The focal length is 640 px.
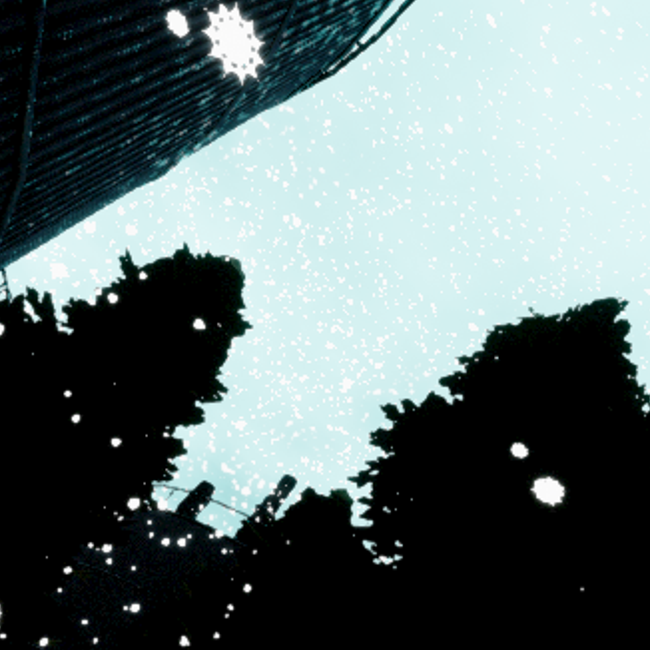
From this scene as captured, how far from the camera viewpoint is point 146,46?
16.3 feet

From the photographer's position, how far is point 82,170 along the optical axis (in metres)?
5.87

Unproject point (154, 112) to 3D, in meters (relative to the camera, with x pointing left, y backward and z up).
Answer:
(1.47, -5.92, 1.86)

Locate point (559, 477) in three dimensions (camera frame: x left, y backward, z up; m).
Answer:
(-2.23, -5.79, -1.46)

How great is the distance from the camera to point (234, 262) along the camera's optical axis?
17288mm

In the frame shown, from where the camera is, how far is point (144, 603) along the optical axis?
23366 mm

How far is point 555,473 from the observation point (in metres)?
5.77

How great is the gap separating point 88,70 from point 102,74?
0.17m

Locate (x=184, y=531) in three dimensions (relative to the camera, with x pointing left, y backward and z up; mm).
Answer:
(5361, -25539, -8096)

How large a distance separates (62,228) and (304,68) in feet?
12.3

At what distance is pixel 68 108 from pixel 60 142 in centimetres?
35

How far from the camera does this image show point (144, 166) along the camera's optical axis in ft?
23.7

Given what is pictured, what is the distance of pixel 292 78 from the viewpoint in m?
8.83

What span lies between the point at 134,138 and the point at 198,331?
809cm

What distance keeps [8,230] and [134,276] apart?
859 cm

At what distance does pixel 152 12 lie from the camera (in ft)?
15.4

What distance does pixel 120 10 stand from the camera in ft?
14.4

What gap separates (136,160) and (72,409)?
691cm
